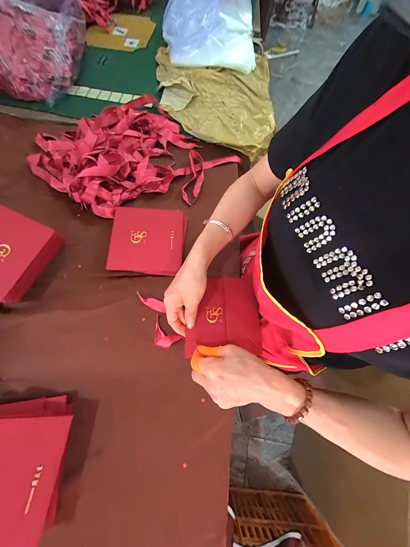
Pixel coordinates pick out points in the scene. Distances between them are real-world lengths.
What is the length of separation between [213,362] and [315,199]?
222 mm

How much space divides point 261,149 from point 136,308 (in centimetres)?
52.6

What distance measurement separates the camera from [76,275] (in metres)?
0.38

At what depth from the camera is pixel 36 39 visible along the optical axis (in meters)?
0.49

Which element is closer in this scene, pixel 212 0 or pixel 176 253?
pixel 176 253

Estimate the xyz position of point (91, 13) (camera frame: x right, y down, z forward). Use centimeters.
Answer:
(-38.3, -87.2, 67.4)

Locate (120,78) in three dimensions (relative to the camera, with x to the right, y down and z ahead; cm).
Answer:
(-31.6, -73.3, 75.5)

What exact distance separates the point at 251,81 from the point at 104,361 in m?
0.85

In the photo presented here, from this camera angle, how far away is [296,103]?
1457 mm

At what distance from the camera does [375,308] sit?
0.15 meters

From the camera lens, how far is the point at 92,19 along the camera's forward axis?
67.9 cm

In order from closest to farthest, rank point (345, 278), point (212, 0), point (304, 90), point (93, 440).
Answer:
point (345, 278)
point (93, 440)
point (212, 0)
point (304, 90)

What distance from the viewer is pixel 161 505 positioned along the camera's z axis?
28.9 cm

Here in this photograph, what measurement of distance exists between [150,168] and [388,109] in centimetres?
42.5

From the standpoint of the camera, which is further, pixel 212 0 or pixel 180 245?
pixel 212 0

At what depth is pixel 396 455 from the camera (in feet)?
0.72

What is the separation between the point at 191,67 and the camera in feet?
1.99

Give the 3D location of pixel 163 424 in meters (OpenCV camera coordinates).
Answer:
(-0.068, 0.244, 0.325)

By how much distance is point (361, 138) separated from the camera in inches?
6.67

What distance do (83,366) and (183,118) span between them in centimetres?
61.9

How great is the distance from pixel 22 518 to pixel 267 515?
0.70 meters

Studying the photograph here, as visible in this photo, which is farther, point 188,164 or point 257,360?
point 188,164

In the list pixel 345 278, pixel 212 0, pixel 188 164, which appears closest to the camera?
pixel 345 278
